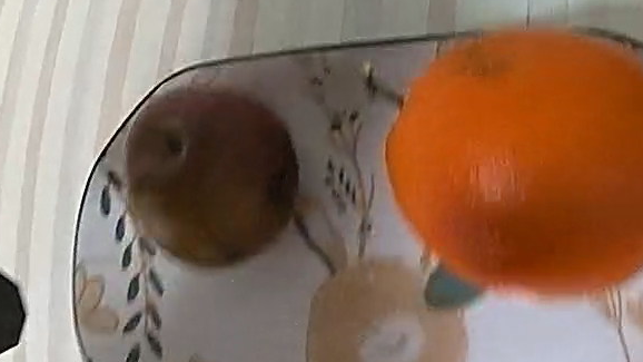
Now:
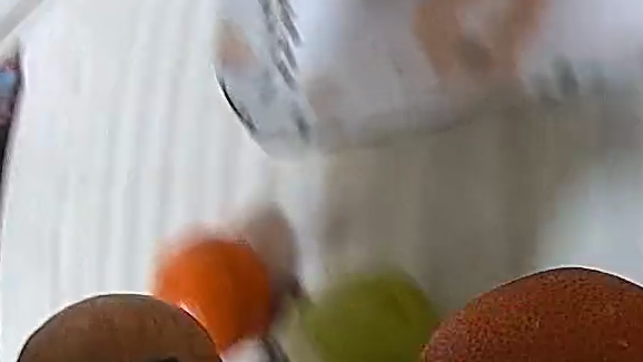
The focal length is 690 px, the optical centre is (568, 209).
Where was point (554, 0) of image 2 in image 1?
[478, 361]
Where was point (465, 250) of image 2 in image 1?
out of view
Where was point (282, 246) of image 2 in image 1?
out of view
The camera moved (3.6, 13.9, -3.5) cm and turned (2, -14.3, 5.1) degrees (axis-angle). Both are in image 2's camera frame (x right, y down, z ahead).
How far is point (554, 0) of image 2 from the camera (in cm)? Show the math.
Match in image 1: (478, 361)
Lens distortion: too large to triangulate
Estimated depth ≈ 25.9 cm
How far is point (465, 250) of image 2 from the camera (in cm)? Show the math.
Match in image 1: out of view, so can't triangulate
Estimated depth ≈ 26.4 cm
